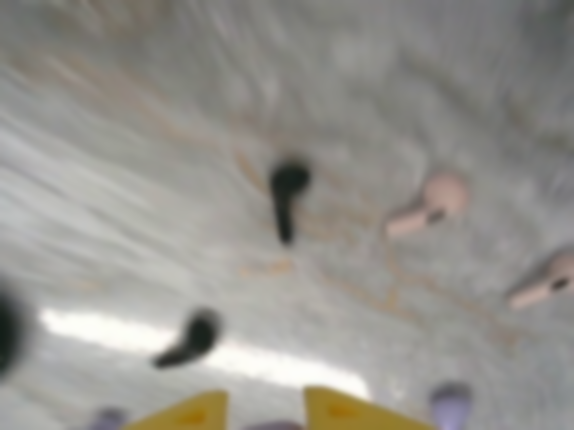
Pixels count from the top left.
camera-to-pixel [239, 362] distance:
20.8 cm.
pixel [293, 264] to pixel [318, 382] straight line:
5.4 cm.
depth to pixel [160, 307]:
20.6 cm.
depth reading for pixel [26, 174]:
20.0 cm.
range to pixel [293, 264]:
20.0 cm.
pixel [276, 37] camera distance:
18.7 cm.
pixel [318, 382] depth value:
20.7 cm.
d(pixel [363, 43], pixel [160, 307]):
13.6 cm.
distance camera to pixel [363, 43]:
18.6 cm.
